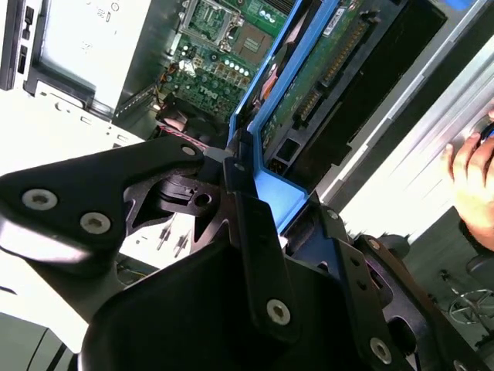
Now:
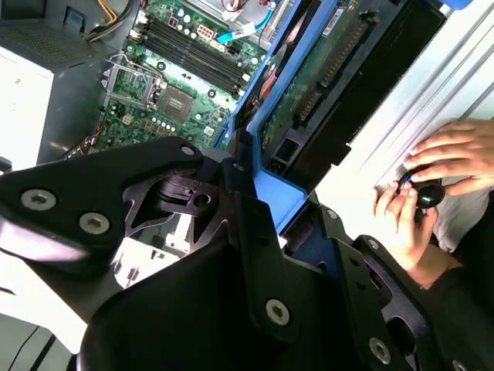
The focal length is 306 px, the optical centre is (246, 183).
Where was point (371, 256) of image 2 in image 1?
on the gripper
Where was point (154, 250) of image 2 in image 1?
hidden
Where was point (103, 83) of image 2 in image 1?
[181, 16]
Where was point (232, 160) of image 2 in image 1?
on the gripper
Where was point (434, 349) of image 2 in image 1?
on the gripper
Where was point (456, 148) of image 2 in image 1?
out of view
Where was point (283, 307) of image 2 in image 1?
on the gripper
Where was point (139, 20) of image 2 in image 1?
out of view
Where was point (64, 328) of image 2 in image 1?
on the gripper
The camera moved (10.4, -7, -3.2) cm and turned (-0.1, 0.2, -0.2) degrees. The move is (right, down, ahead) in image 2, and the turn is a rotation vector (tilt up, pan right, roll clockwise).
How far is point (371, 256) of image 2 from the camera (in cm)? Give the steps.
In image 1: it moves with the camera, so can't triangulate
Depth by eye: about 11.5 cm
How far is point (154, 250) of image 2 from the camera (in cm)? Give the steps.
In image 1: hidden, so can't triangulate
Depth by eye: about 35.7 cm
